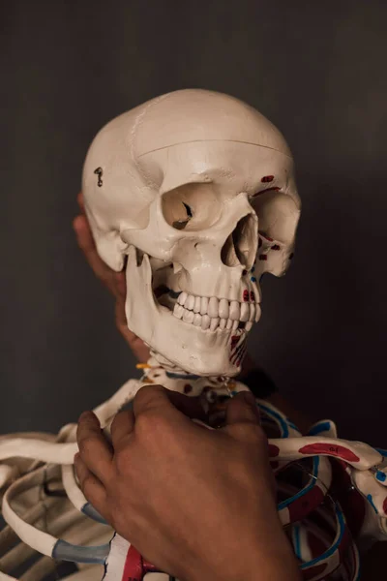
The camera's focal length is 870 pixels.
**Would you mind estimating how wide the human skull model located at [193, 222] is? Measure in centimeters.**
15.5 cm

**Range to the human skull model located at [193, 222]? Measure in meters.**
0.668 m

